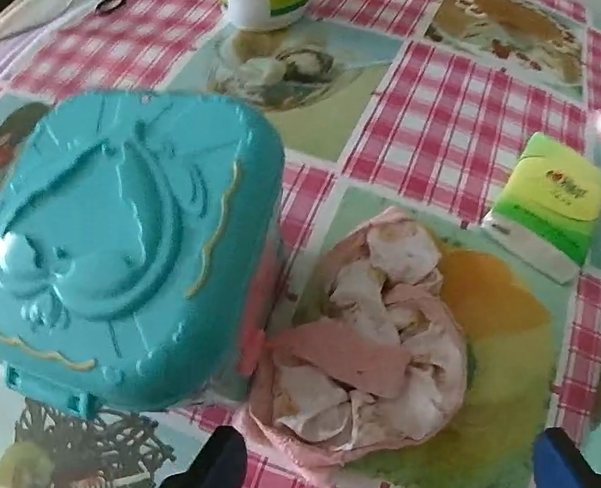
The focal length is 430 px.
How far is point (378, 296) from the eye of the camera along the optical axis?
0.146 metres

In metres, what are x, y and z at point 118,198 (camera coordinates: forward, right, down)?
(0.091, -0.041, -0.011)

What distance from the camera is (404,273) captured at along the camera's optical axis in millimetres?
154

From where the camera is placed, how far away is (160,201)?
0.091m

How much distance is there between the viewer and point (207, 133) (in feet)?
0.331

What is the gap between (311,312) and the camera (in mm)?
167

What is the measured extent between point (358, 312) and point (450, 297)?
50mm

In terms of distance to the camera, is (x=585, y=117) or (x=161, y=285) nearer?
(x=161, y=285)

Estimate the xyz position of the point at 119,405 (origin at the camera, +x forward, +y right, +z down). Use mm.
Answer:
(82, -40, 32)

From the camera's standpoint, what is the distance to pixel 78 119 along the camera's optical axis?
107 millimetres

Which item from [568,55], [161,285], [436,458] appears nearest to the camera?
[161,285]

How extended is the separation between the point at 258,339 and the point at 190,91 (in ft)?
0.530

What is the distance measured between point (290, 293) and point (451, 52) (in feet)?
0.613

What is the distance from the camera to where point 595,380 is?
5.89 inches

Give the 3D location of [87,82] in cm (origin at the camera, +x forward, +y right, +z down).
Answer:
(23.6, -13.8, -10.6)

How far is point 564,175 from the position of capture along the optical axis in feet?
0.561

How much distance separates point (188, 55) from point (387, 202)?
15.9cm

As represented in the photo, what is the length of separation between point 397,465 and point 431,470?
0.014 m

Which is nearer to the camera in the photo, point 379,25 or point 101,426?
point 101,426

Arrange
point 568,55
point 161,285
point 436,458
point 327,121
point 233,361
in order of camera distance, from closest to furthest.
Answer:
point 161,285 < point 233,361 < point 436,458 < point 327,121 < point 568,55

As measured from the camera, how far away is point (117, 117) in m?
0.105

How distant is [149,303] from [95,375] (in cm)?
1.9
